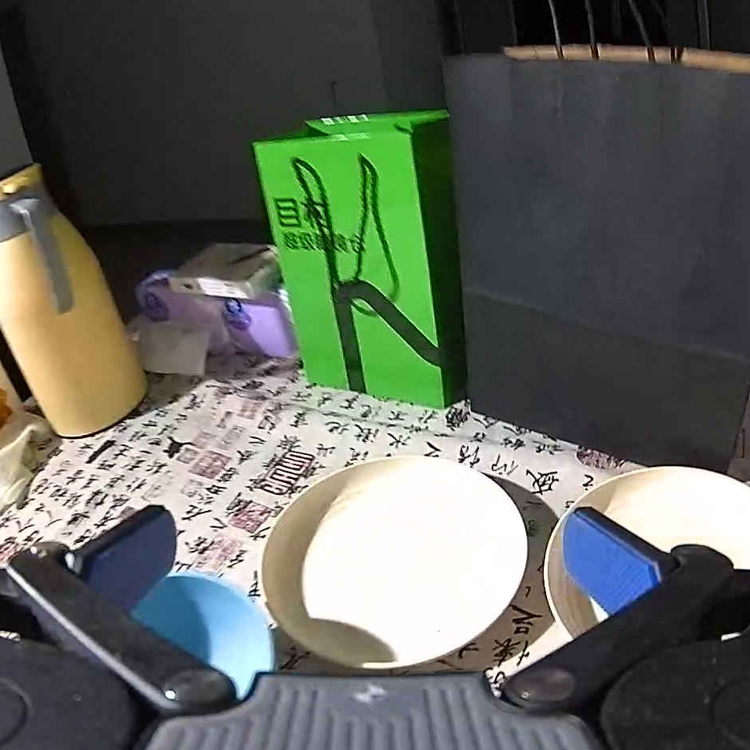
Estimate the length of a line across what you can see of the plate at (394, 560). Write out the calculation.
Actual size ≈ 20.0 cm
Opposite edges: (260, 581), (527, 544)
Apparent size = sqrt((527 - 260)^2 + (581 - 544)^2) = 270 px
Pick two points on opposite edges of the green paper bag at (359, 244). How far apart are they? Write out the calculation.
Actual size ≈ 29.0 cm
Opposite edges: (349, 116), (371, 394)
Apparent size = sqrt((371 - 349)^2 + (394 - 116)^2) = 279 px
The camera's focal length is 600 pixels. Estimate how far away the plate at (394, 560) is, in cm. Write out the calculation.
Distance = focal length * actual size / apparent size = 600 * 20.0 / 270 = 44.4 cm
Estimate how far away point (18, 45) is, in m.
3.083
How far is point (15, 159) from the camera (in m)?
2.400
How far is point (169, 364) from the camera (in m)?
0.737
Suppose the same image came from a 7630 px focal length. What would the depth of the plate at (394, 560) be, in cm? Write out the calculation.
Distance = focal length * actual size / apparent size = 7630 * 20.0 / 270 = 565.2 cm
